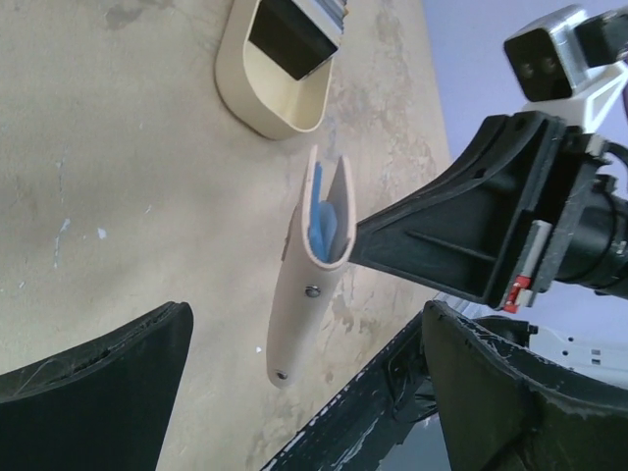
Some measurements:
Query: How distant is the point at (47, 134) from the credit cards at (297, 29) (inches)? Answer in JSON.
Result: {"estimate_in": 8.9}
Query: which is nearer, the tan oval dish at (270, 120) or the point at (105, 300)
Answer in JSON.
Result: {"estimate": "point at (105, 300)"}
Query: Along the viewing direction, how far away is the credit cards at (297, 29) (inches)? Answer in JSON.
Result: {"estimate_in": 14.8}
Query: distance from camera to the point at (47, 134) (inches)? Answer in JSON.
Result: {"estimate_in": 10.0}
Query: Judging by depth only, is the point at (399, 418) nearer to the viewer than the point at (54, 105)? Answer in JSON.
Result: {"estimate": false}
